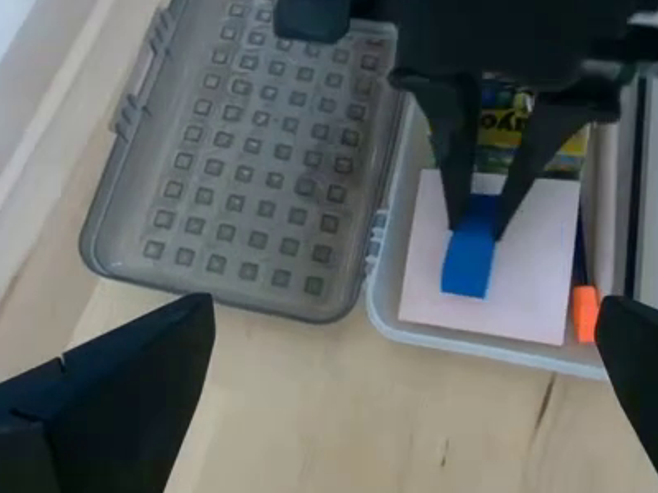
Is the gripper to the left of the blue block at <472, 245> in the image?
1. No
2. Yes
2
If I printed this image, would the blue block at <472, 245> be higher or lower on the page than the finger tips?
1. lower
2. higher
2
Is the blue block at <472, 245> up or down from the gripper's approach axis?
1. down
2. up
1
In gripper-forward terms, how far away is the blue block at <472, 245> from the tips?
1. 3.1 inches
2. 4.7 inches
2
